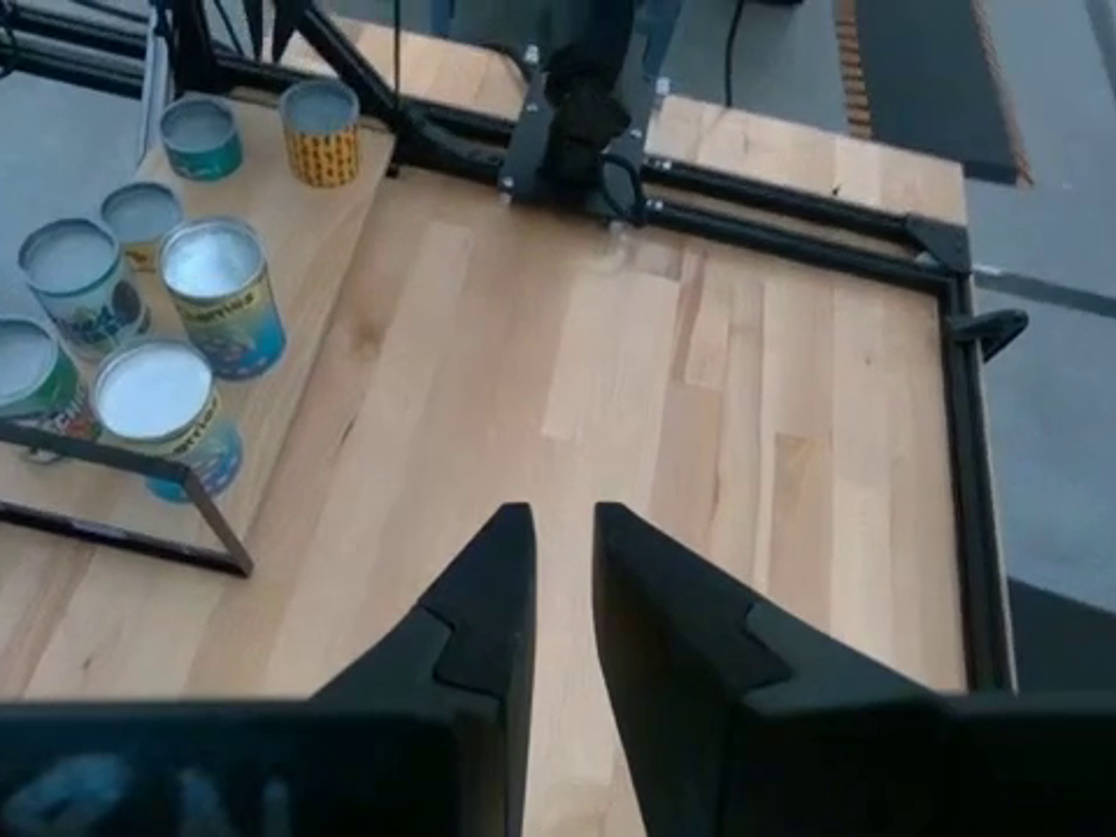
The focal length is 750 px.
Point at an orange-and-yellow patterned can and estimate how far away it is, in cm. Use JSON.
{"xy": [317, 103], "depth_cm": 60.9}
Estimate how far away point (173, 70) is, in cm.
66.4
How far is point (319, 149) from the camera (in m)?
0.60
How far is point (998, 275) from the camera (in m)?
1.90
